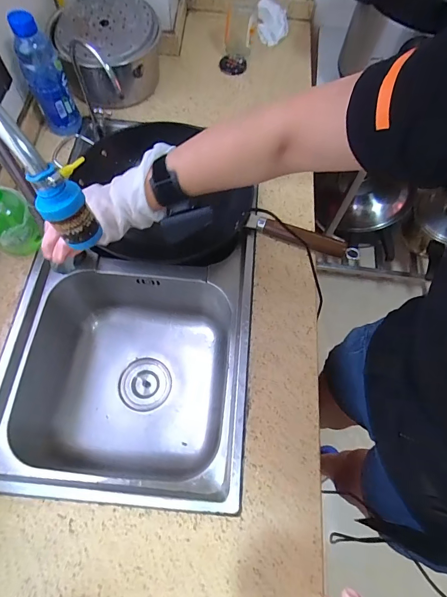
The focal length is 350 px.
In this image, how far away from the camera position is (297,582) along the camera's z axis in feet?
1.506

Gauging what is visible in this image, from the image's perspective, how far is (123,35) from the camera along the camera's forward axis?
72.6 cm

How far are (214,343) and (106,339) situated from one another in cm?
24.2

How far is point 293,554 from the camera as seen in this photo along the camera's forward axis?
0.471 metres

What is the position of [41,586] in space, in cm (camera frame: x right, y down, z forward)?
(-23.0, 36.4, 44.8)

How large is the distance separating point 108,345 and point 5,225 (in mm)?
325

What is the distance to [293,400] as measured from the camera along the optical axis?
0.548 m

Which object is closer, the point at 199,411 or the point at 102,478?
the point at 102,478

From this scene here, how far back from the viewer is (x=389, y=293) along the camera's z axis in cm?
153.8

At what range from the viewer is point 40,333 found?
763 millimetres

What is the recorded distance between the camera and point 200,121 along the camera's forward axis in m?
0.804

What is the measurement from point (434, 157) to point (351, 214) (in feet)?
3.138

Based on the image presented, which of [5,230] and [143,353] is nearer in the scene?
[5,230]

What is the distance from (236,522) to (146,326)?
44.1 centimetres

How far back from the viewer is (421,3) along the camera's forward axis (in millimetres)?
630

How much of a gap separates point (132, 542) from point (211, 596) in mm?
121

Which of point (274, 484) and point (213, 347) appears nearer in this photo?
point (274, 484)

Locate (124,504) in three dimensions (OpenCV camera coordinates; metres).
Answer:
(-0.136, 0.282, 0.486)

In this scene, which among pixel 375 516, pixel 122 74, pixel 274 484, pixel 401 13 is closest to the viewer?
pixel 274 484

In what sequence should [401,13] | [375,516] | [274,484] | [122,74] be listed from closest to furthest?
[274,484] < [375,516] < [401,13] < [122,74]

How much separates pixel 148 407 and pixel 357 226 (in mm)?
944

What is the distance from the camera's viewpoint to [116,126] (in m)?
0.795

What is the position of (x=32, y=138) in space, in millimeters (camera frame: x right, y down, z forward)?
(-420, -352, 770)
